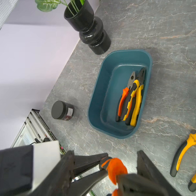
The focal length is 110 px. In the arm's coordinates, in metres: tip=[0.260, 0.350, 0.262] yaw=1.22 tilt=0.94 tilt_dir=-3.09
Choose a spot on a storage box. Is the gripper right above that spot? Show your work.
Storage box: at (95, 105)
Going straight down, the gripper lands at: (147, 147)
Error right in the image ≈ -0.140 m
Error up in the image ≈ 0.119 m
Image right, in the arm's axes = (cos(yaw), sin(yaw)) = (cos(1.22), sin(1.22)) = (0.344, 0.939)
Image up, in the arm's axes = (-sin(yaw), cos(yaw)) = (-0.939, 0.344)
Move = error right * image right + error up * image up = -0.140 * (0.344, 0.939) + 0.119 * (-0.939, 0.344) = (-0.160, -0.091) m
Goal = tip + move = (0.260, 0.350) + (-0.160, -0.091) = (0.100, 0.259) m
Distance to move = sqrt((-0.160)^2 + (-0.091)^2) = 0.184 m
Lined up (within 0.02 m)? 0.184 >= 0.02, so no
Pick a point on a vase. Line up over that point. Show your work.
Vase: at (92, 33)
Going straight down, the gripper lands at: (147, 147)
Error right in the image ≈ -0.127 m
Error up in the image ≈ 0.349 m
Image right, in the arm's axes = (cos(yaw), sin(yaw)) = (cos(1.22), sin(1.22)) = (0.344, 0.939)
Image up, in the arm's axes = (-sin(yaw), cos(yaw)) = (-0.939, 0.344)
Move = error right * image right + error up * image up = -0.127 * (0.344, 0.939) + 0.349 * (-0.939, 0.344) = (-0.371, 0.001) m
Goal = tip + move = (0.260, 0.350) + (-0.371, 0.001) = (-0.111, 0.351) m
Distance to move = sqrt((-0.371)^2 + 0.001^2) = 0.371 m
Lined up before the move (within 0.02 m)? 0.371 >= 0.02, so no
